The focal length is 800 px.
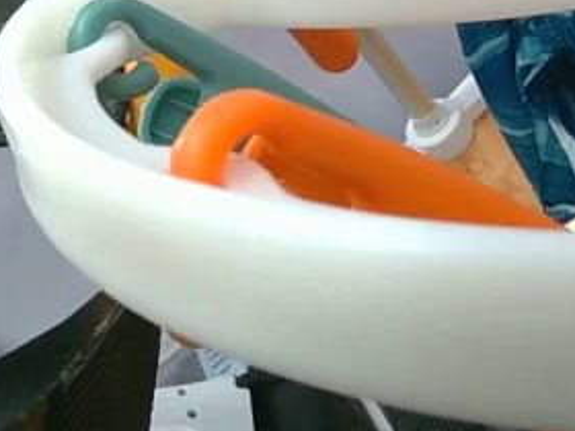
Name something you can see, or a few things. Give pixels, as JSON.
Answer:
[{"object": "teal clip", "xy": [167, 42]}]

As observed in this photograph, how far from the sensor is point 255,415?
1.615ft

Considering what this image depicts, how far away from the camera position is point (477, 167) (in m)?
0.71

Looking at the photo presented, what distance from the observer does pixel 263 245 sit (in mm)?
62

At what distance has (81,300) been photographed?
2.643 ft
